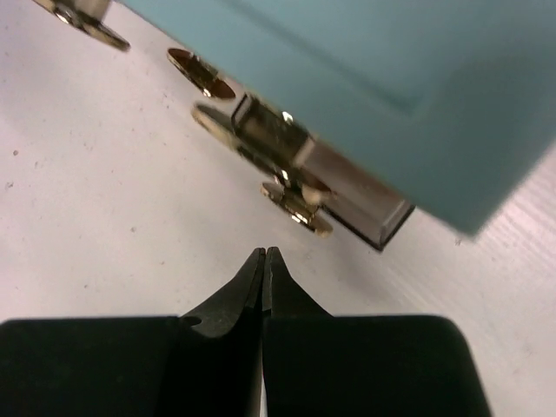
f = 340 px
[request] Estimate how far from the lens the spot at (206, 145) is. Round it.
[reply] It's about 22 centimeters away.
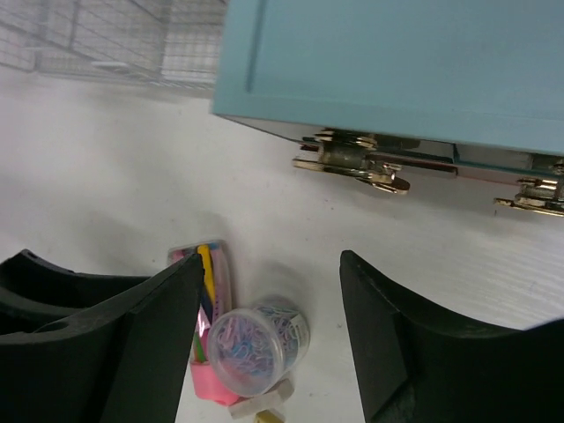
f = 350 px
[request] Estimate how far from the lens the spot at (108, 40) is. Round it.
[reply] It's about 37 centimeters away.
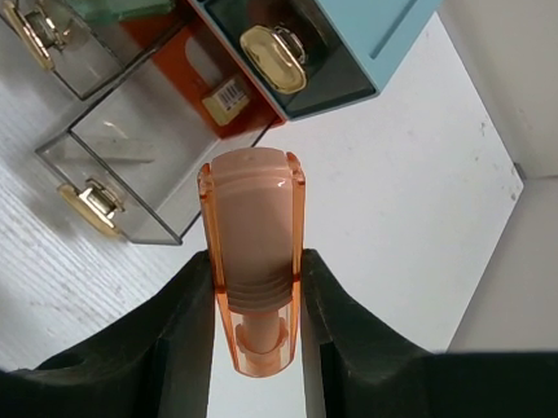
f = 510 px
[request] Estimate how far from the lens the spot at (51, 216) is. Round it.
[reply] It's about 29 centimeters away.
